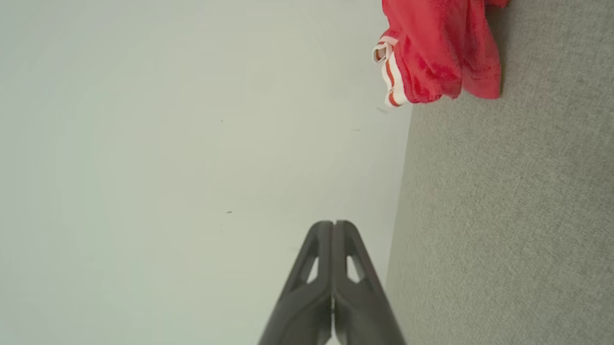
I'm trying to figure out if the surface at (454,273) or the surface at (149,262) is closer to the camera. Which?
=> the surface at (454,273)
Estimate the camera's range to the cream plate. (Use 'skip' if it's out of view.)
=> skip
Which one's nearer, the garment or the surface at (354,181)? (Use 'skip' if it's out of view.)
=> the garment
